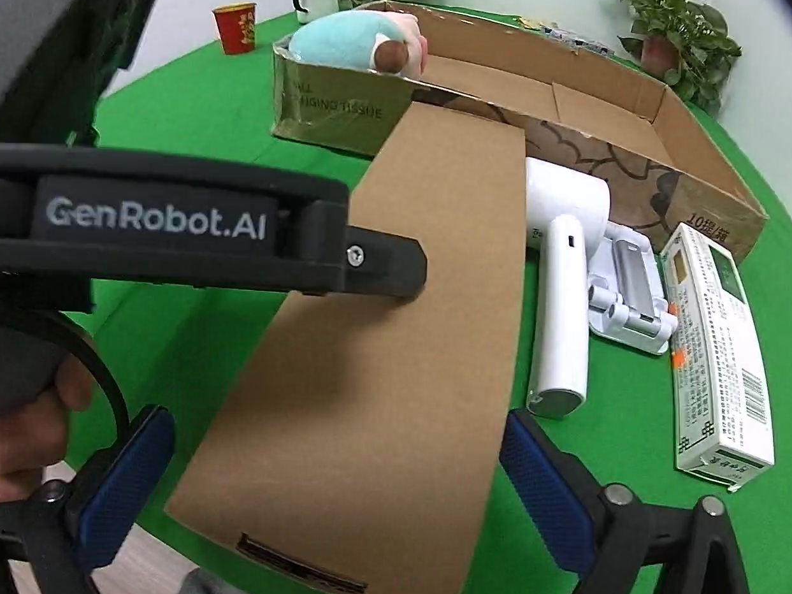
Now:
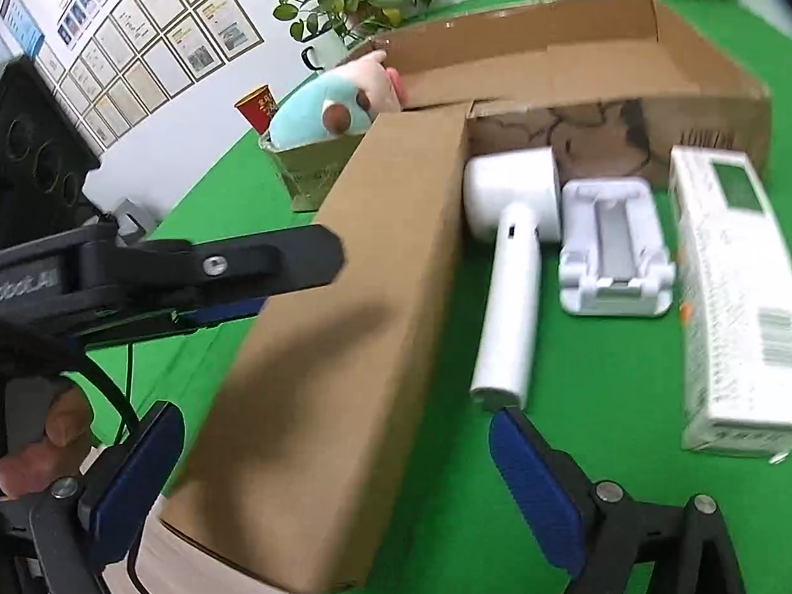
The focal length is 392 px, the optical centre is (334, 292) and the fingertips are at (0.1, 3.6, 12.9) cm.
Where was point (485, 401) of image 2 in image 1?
[542, 401]
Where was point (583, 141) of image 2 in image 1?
[617, 185]
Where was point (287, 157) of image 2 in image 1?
[310, 72]
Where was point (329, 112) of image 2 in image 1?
[387, 46]
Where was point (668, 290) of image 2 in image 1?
[669, 337]
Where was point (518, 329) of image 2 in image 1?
[584, 339]
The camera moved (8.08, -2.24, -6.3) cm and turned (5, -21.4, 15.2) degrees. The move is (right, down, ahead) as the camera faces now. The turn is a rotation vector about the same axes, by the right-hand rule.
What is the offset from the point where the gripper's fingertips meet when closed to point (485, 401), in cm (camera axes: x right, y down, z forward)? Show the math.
Match in image 1: (542, 401)
Lens distortion: too large to triangulate
Depth by eye ~ 16.6 cm
Right of the camera ~ 6.9 cm
Down from the camera ~ 5.0 cm
Offset = (right, down, depth) - fingertips = (6.9, 5.0, 16.6) - (0.1, 3.6, 12.9) = (6.8, 1.4, 3.7) cm
Between the fingers? no
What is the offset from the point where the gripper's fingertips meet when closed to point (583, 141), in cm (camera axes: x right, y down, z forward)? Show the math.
Match in image 1: (617, 185)
Lens distortion: too large to triangulate
Depth by eye ~ 20.4 cm
Right of the camera ~ 16.3 cm
Down from the camera ~ -9.9 cm
Offset = (right, down, depth) - fingertips = (16.3, -9.9, 20.4) - (0.1, 3.6, 12.9) = (16.2, -13.5, 7.5) cm
Between the fingers? no
